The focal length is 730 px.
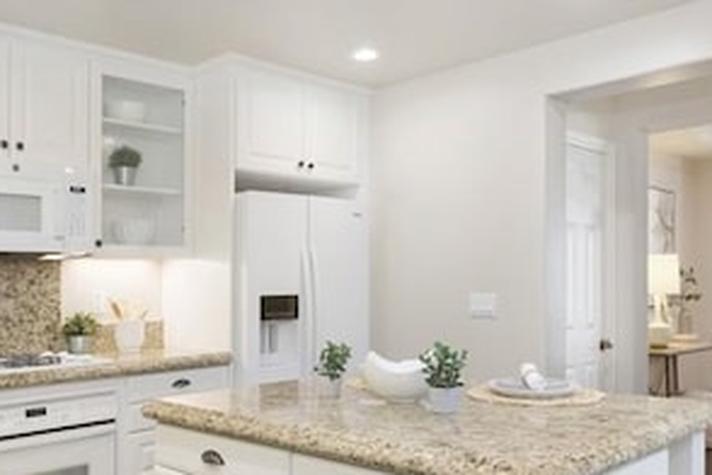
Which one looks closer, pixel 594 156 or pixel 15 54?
pixel 15 54

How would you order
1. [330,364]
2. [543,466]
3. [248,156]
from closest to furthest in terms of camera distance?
[543,466] → [330,364] → [248,156]

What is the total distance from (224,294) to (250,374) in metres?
0.43

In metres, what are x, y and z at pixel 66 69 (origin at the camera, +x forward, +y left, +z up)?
(3.44, 1.41, 0.81)

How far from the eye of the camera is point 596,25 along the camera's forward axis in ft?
11.6

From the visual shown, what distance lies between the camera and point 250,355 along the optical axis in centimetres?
368

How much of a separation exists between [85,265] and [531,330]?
2363 millimetres

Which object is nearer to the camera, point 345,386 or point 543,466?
point 543,466

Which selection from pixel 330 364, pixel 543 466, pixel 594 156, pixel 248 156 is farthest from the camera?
pixel 594 156

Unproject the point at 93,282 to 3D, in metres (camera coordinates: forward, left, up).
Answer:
(3.80, 1.43, -0.24)

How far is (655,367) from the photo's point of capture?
6298mm

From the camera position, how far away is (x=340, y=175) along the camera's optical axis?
14.2ft

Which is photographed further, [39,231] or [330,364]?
[39,231]

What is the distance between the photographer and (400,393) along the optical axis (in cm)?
205

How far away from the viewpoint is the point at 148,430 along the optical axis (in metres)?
3.31

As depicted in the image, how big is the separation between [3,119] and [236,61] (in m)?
1.19

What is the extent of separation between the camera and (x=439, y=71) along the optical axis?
420cm

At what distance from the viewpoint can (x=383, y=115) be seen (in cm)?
450

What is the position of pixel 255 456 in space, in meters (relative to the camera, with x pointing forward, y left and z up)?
(1.84, 0.26, -0.57)

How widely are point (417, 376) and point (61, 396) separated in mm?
1751

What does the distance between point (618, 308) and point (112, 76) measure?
3.53 meters

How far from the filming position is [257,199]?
371 centimetres

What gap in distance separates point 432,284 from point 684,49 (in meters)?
1.71
